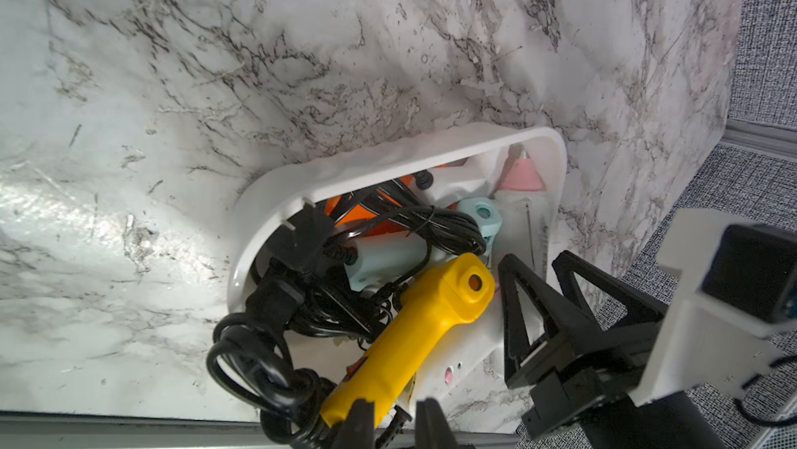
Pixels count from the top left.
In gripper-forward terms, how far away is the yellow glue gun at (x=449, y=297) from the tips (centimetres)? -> 7.3
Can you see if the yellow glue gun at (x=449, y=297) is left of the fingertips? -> no
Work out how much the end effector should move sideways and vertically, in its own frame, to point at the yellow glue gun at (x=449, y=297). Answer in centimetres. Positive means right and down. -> [2.9, 2.1]
